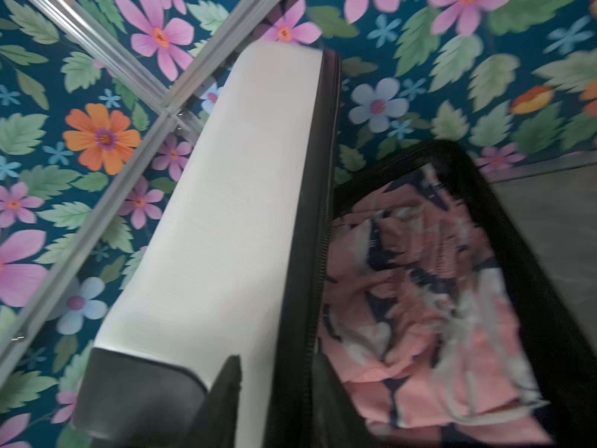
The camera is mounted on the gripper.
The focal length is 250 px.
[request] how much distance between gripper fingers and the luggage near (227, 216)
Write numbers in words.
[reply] three inches
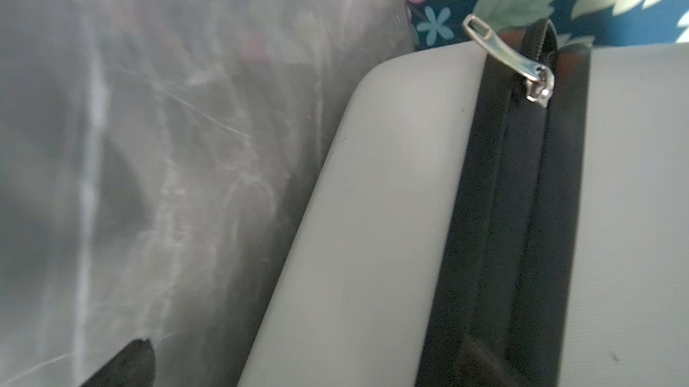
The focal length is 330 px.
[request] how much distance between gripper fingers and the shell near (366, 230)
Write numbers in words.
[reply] two inches
